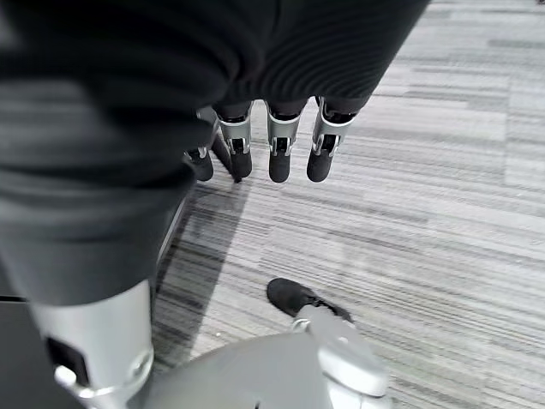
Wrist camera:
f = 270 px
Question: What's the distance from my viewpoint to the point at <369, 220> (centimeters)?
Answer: I'd estimate 60.4 cm.

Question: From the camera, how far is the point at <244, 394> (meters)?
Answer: Estimated at 0.113 m.

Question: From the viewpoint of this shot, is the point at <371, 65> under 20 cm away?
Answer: yep

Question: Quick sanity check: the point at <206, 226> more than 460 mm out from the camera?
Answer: yep

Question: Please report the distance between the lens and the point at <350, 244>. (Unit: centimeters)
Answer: Its depth is about 59.2 cm.

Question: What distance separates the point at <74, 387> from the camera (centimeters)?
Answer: Around 6.4 cm.

